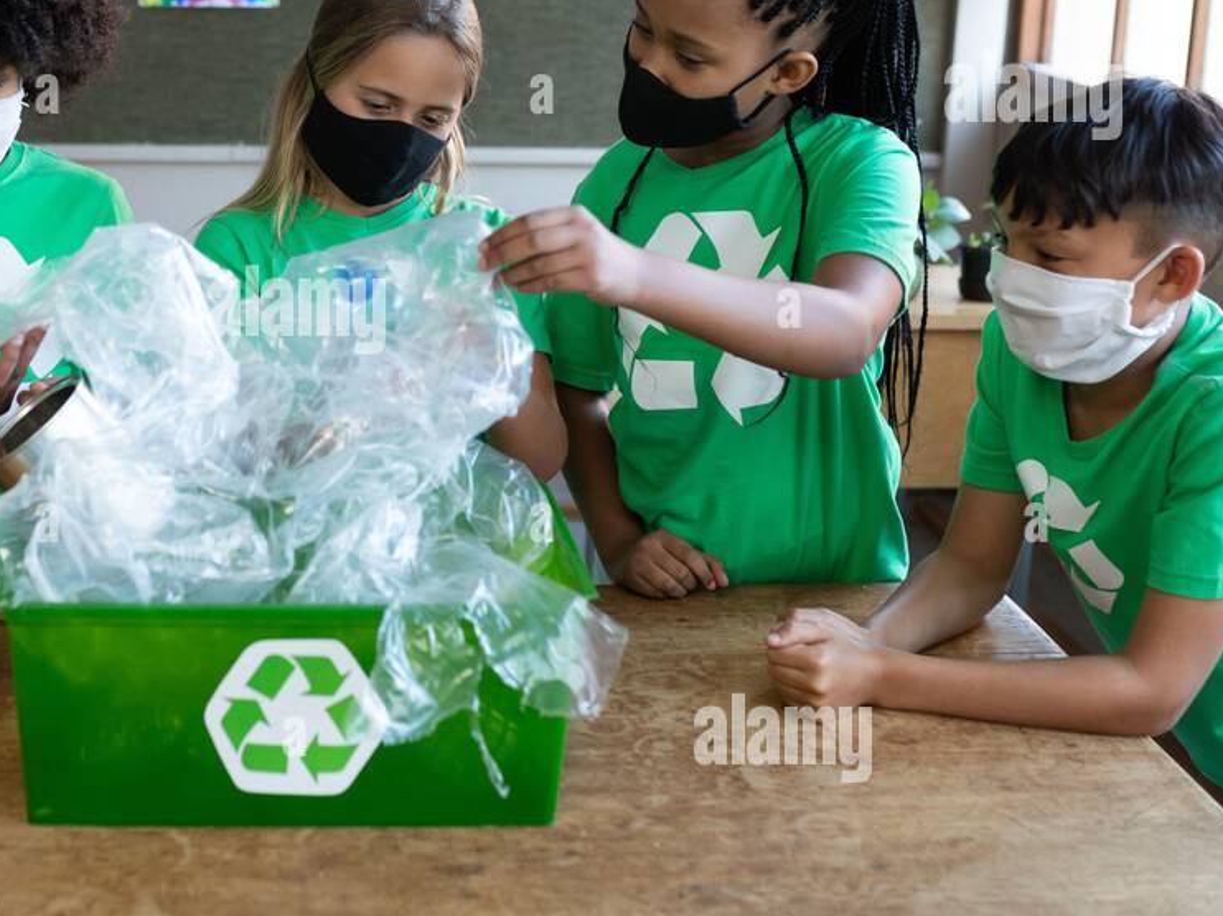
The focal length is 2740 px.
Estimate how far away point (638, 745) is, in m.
2.028
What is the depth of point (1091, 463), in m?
2.192
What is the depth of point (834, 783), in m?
1.985
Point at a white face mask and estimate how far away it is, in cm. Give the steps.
Location: (1073, 318)
Edges: (989, 295), (1162, 335)
Span in the image = sqrt((1162 - 989)^2 + (335 - 295)^2) = 178 px
Real span ≈ 14.0 cm
Distance from the camera = focal length * real span / span in the image = 2740 * 14.0 / 178 = 215.5 cm
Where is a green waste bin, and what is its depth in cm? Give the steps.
Location: (251, 725)
Edges: (15, 691), (559, 768)
Span in the image = sqrt((559 - 15)^2 + (768 - 691)^2) = 549 px
Real span ≈ 37.6 cm
Distance from the camera = focal length * real span / span in the image = 2740 * 37.6 / 549 = 187.7 cm
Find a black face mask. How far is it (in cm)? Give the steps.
Location: (681, 112)
Edges: (617, 112), (775, 96)
Span in the image = sqrt((775 - 617)^2 + (112 - 96)^2) = 159 px
Real span ≈ 13.8 cm
Distance from the camera = focal length * real span / span in the image = 2740 * 13.8 / 159 = 237.8 cm
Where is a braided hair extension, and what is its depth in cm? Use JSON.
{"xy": [859, 5], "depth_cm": 238.3}
